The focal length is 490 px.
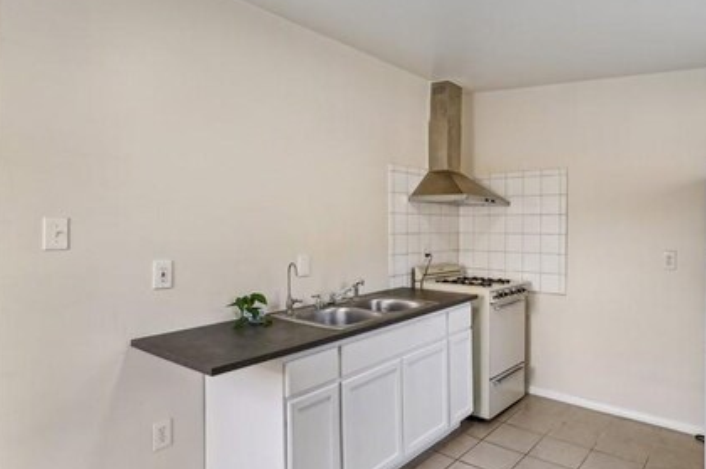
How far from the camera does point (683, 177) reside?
9.47 ft

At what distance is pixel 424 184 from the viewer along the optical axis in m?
3.41

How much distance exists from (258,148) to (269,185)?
189 millimetres

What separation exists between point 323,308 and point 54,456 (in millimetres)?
1287

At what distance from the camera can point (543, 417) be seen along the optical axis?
3195 mm

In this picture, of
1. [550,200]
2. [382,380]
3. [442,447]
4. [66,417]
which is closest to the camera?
[66,417]

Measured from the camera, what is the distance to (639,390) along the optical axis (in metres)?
3.07

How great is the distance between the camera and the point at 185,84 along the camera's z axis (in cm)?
228

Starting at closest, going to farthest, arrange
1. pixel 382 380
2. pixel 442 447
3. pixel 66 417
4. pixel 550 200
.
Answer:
1. pixel 66 417
2. pixel 382 380
3. pixel 442 447
4. pixel 550 200

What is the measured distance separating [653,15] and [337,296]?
7.19 ft

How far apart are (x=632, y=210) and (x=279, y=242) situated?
2.30 metres

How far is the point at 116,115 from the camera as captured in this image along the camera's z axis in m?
2.09

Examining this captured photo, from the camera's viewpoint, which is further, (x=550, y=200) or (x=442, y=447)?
(x=550, y=200)

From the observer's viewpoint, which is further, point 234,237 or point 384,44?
point 384,44

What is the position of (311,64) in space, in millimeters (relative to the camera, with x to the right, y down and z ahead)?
(-207, -930, 2785)

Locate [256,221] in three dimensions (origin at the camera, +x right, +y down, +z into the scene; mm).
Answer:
(-455, -64, 2513)

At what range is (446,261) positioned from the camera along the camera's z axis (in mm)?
3818

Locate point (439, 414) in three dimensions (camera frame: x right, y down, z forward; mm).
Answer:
(506, 1032, 2772)

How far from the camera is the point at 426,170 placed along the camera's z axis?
3600mm

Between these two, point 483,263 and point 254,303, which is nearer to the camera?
point 254,303

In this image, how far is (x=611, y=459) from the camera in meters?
2.60

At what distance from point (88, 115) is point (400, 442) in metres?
2.01

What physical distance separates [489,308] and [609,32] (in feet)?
5.70
